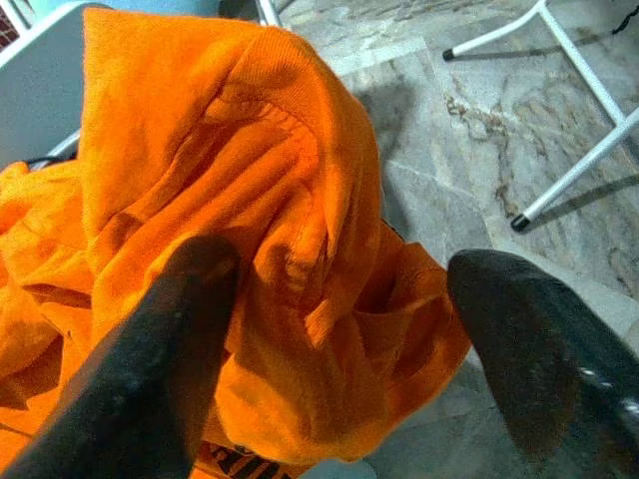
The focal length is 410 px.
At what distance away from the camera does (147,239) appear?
103 millimetres

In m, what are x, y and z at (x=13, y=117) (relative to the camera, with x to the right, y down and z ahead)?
(-0.261, -0.104, 0.341)

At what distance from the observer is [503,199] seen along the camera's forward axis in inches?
33.43

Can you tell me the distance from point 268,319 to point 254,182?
0.034 m

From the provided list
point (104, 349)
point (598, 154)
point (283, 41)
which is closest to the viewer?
point (104, 349)

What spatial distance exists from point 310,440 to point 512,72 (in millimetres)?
1102

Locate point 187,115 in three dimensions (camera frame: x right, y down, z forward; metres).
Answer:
(-0.032, -0.030, 0.096)

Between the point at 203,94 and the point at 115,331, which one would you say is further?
the point at 203,94

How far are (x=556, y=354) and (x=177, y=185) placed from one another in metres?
0.090

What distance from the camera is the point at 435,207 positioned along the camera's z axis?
880 millimetres

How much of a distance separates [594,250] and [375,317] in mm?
815

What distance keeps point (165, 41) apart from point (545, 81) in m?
1.074

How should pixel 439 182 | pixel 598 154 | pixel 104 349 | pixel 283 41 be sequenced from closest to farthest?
pixel 104 349
pixel 283 41
pixel 598 154
pixel 439 182

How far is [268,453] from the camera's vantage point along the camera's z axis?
0.348 feet

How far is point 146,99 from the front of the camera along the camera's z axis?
96 millimetres

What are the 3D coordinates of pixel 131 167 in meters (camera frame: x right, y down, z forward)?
(-0.047, -0.018, 0.101)

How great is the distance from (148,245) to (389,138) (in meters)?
0.949

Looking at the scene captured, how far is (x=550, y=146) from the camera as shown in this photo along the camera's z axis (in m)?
0.873

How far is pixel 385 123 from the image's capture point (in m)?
1.017

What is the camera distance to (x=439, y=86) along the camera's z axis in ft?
3.363

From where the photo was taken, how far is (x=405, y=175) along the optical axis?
935 mm

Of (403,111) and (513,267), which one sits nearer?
(513,267)

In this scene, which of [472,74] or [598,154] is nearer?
[598,154]
